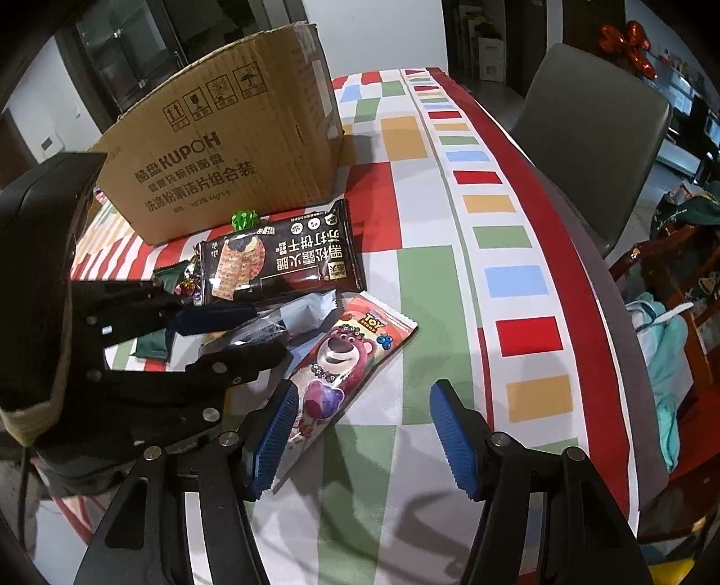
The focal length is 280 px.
From the viewpoint of this photo, the bear pack at (x=347, y=356) is one hundred forty-two millimetres away.
The distance between the lens and the table at (x=432, y=279) is one hundred sixty-nine millimetres.
In camera coordinates, point (x=279, y=299) has a depth of one hundred seventy-two millimetres.
